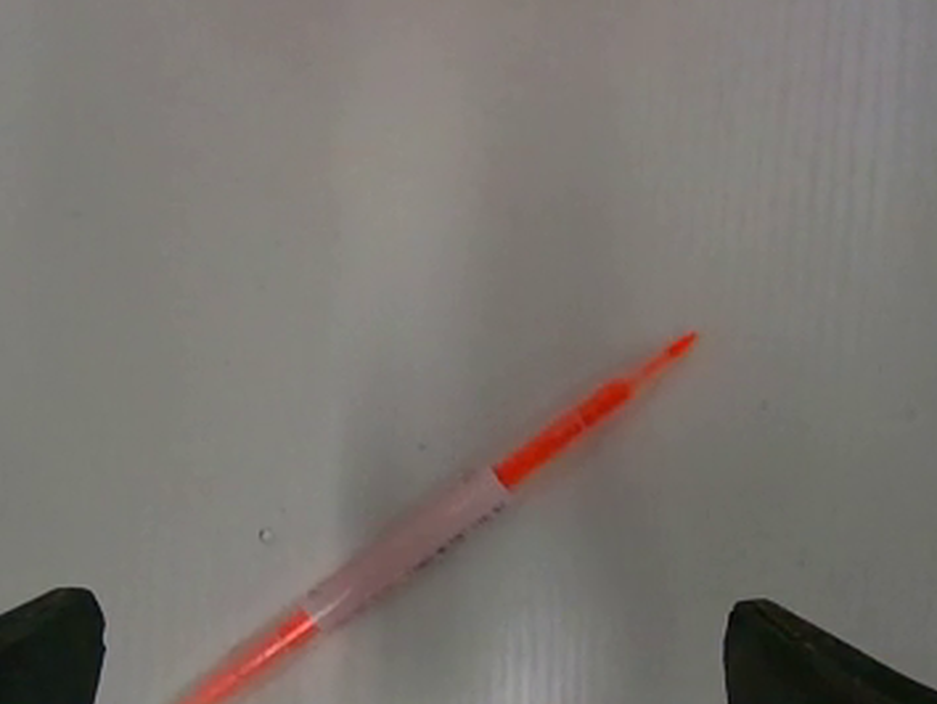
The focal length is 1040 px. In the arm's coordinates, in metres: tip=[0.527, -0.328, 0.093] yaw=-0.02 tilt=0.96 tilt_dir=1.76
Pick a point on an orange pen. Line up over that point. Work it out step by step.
Orange pen: at (483, 496)
Going straight down, the gripper lands at: (501, 600)
Gap right in the picture ~ -0.003 m
Gap up in the picture ~ 0.021 m
Picture right, in the arm's axes = (cos(yaw), sin(yaw)) = (cos(-0.02), sin(-0.02)) = (1.000, -0.020)
Picture up, in the arm's axes = (-sin(yaw), cos(yaw)) = (0.020, 1.000)
Move = gap right * picture right + gap up * picture up = -0.003 * (1.000, -0.020) + 0.021 * (0.020, 1.000) = (-0.003, 0.021) m
New position = tip + move = (0.527, -0.328) + (-0.003, 0.021) = (0.524, -0.307) m
Distance to move = sqrt((-0.003)**2 + 0.021**2) = 0.021 m
Lined up before the move (within 0.02 m)? 0.021 >= 0.02, so no
